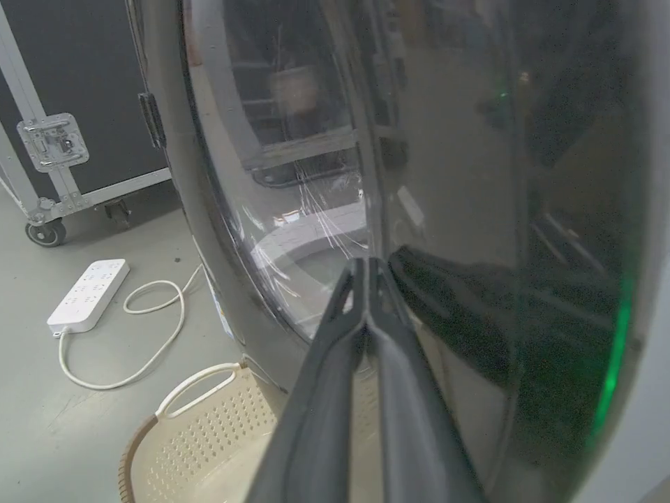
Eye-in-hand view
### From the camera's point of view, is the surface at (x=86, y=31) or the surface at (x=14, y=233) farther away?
surface at (x=14, y=233)

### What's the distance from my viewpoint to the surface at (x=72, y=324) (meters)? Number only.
0.768

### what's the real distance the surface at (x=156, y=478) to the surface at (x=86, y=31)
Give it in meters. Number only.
0.991

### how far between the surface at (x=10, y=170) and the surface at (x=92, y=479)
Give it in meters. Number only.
0.744

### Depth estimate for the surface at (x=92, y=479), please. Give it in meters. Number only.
0.522

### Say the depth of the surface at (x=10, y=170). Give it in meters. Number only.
0.833

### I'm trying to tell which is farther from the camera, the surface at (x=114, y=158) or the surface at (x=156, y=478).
surface at (x=114, y=158)

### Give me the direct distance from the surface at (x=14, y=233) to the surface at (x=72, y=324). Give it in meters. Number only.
0.678

